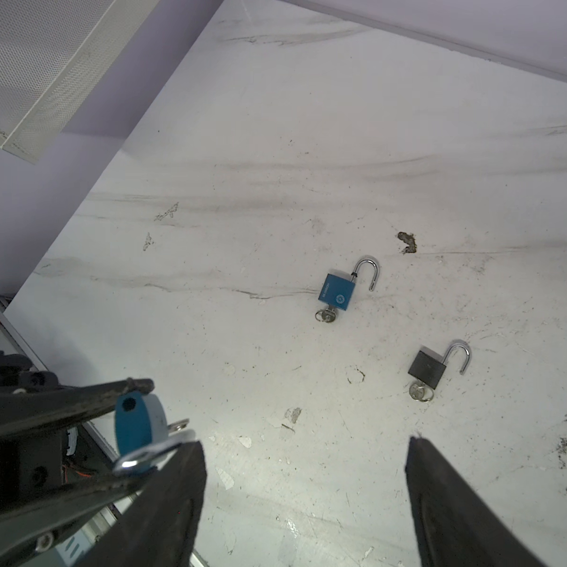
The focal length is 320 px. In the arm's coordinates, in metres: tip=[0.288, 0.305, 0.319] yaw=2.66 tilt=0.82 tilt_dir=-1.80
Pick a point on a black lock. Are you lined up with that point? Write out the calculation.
Black lock: pixel (427, 369)
Where the gripper would land if it went straight down: (366, 404)
Gap right in the image ≈ 0.071 m
Gap up in the image ≈ 0.035 m
Image right, in the arm's axes = (cos(yaw), sin(yaw)) = (cos(2.66), sin(2.66)) = (-0.886, 0.463)
Image up, in the arm's axes = (-sin(yaw), cos(yaw)) = (-0.463, -0.886)
Move = gap right × image right + gap up × image up = 0.071 × (-0.886, 0.463) + 0.035 × (-0.463, -0.886) = (-0.079, 0.002) m
Target = tip + move = (0.288, 0.305) + (-0.079, 0.002) = (0.209, 0.307) m
Distance to move = √((-0.079)² + 0.002²) = 0.079 m
Lined up (within 0.02 m)? 0.079 ≥ 0.02, so no
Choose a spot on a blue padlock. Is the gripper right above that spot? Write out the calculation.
Blue padlock: pixel (336, 292)
Where the gripper would land if it went straight down: (366, 404)
Gap right in the image ≈ -0.026 m
Gap up in the image ≈ 0.124 m
Image right, in the arm's axes = (cos(yaw), sin(yaw)) = (cos(2.66), sin(2.66)) = (-0.886, 0.463)
Image up, in the arm's axes = (-sin(yaw), cos(yaw)) = (-0.463, -0.886)
Move = gap right × image right + gap up × image up = -0.026 × (-0.886, 0.463) + 0.124 × (-0.463, -0.886) = (-0.034, -0.122) m
Target = tip + move = (0.288, 0.305) + (-0.034, -0.122) = (0.254, 0.183) m
Distance to move = √((-0.034)² + (-0.122)²) = 0.127 m
Lined up (within 0.02 m)? 0.127 ≥ 0.02, so no
